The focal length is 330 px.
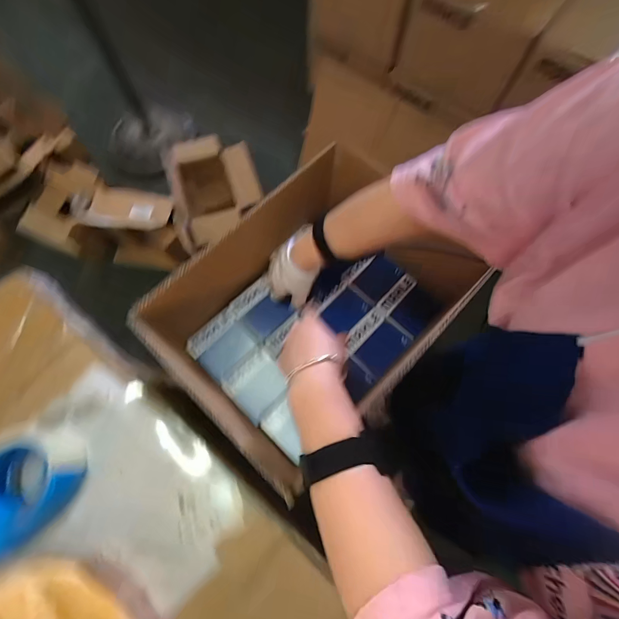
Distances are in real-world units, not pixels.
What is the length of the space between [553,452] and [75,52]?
166.8cm

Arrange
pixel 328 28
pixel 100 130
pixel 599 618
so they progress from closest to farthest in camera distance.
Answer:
pixel 599 618
pixel 328 28
pixel 100 130

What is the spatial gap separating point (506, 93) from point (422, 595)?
108.0cm

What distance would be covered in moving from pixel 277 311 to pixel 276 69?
101.8cm

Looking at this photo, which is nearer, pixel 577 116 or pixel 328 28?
pixel 577 116

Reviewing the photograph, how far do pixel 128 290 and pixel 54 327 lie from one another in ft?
3.755

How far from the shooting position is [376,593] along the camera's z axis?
0.199 metres

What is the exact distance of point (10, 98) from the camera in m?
1.198

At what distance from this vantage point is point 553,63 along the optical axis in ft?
2.422

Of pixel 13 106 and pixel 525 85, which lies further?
pixel 13 106

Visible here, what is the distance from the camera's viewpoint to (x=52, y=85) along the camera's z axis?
1.220 m

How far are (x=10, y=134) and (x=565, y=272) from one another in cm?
171.5

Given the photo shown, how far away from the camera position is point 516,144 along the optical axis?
0.235 m

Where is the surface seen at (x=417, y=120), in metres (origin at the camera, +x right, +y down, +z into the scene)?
(0.381, -0.666, 1.157)

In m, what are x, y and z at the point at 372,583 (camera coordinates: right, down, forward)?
(0.039, 0.170, 0.204)

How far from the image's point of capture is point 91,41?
1118 millimetres

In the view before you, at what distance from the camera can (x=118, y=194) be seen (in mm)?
1173

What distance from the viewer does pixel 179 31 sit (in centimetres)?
108.8

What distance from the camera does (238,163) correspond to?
1.253 metres

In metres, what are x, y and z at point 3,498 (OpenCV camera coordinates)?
(-0.352, 0.217, 0.378)

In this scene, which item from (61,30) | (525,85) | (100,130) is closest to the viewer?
(525,85)

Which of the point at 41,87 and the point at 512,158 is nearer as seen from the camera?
the point at 512,158

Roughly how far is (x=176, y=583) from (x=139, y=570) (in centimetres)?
4.9
